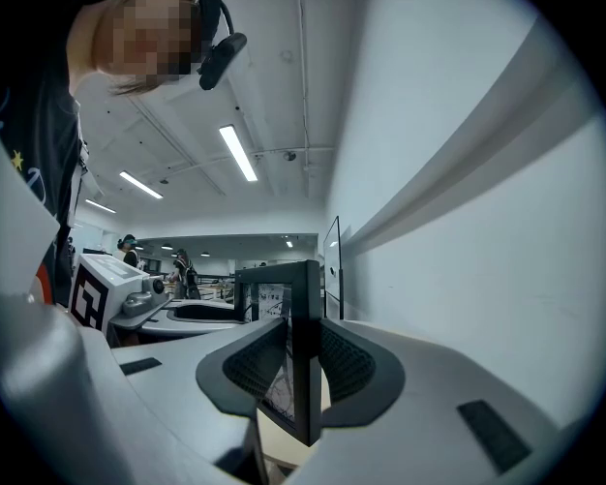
[INFO] true distance point (353, 295) to point (348, 238): 0.9 metres
[INFO] closer to viewer point (279, 123) vs point (326, 223): point (279, 123)
[INFO] farther from lens, point (268, 162) or point (353, 295): point (268, 162)
[INFO] point (348, 238) range from camera: 1.7 metres
[INFO] point (286, 134) depth value: 2.1 metres
[INFO] point (288, 211) camera range: 4.0 metres
[INFO] straight-line distance point (268, 162) to point (279, 123): 0.9 metres
